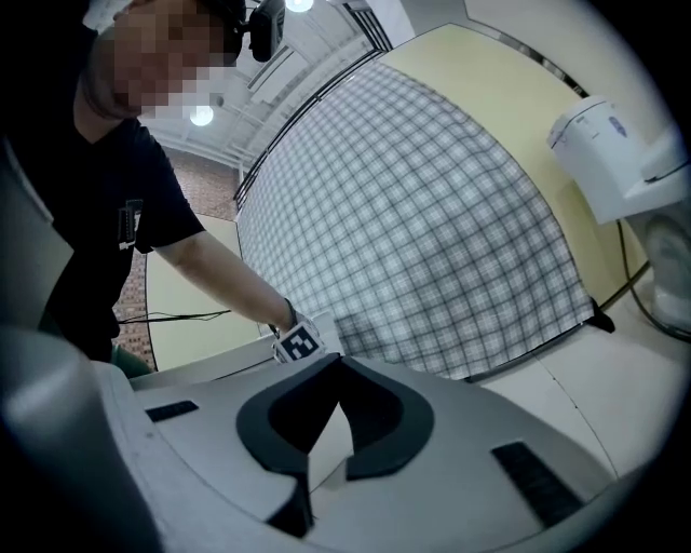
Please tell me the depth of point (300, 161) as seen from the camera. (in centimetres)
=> Maybe 86.4 cm.
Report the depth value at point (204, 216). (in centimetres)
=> Maybe 123.6 cm.
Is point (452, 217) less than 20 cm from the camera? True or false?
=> false
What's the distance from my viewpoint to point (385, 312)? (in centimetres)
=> Looks like 61.6 cm.
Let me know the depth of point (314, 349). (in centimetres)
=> 27.9 cm, roughly.
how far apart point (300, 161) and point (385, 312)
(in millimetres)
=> It's about 979 mm.
